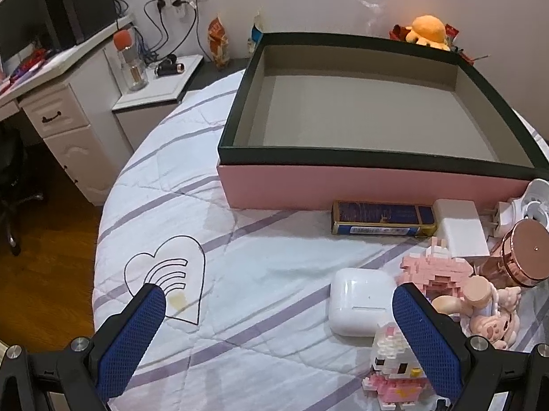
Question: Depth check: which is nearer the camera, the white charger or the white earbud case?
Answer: white earbud case

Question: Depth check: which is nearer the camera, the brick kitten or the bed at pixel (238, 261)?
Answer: brick kitten

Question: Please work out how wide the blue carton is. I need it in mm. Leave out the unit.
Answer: 24

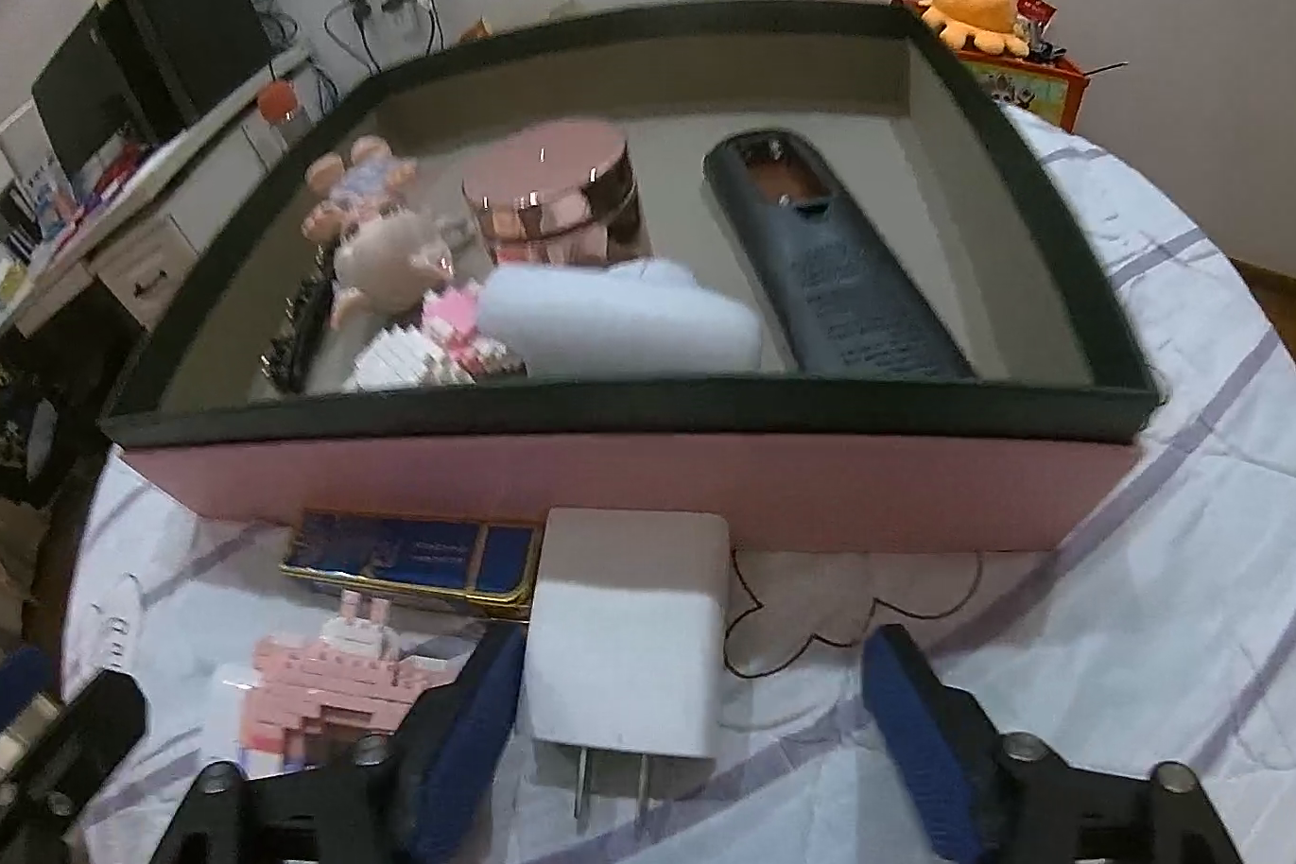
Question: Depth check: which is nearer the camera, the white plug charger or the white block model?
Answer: white plug charger

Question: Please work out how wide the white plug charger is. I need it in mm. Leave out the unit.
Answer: 39

